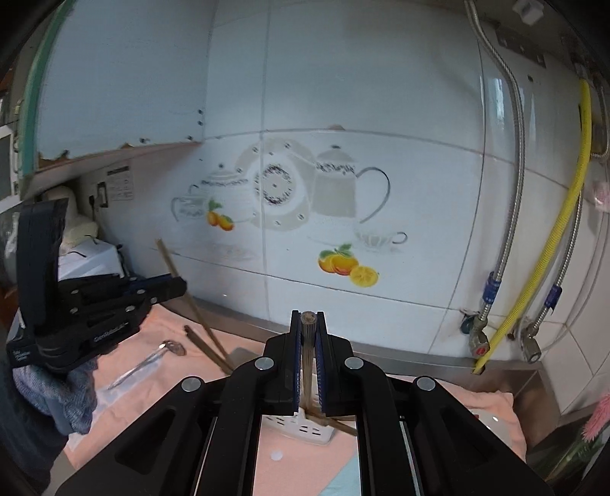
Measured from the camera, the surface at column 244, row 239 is 41 cm away.
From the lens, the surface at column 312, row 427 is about 29 cm away.
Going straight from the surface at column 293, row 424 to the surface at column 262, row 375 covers 33 cm.
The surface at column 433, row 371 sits 36 cm from the camera.
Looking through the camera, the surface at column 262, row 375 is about 7 cm away.
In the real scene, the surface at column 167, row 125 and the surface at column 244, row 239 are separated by 24 cm, point to point.
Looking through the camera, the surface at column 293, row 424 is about 30 cm away.
